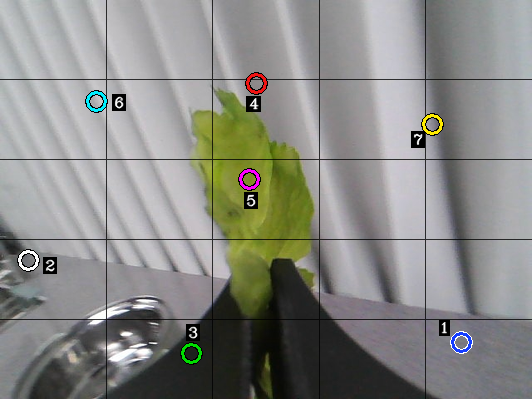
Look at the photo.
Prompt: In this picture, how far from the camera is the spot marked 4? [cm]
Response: 61.8cm

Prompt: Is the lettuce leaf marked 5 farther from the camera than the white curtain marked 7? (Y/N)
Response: N

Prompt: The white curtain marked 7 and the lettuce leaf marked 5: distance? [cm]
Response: 45.7cm

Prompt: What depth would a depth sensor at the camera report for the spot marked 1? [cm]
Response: 57.3cm

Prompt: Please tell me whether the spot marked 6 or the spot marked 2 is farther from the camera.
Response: The spot marked 2

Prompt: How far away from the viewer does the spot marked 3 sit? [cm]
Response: 7.0cm

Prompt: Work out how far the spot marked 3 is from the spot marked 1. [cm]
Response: 60.5cm

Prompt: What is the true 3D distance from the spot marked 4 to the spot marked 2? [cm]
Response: 118.5cm

